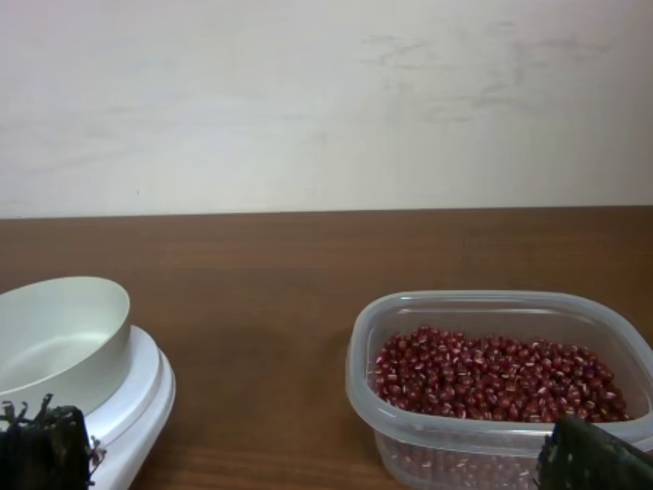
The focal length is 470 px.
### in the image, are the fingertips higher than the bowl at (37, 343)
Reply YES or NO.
NO.

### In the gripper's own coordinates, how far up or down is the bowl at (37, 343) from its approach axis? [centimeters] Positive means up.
-12.3

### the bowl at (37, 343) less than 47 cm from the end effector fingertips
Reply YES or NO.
YES.

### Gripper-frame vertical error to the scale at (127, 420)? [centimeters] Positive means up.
-13.7

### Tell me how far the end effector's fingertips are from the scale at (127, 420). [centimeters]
23.5

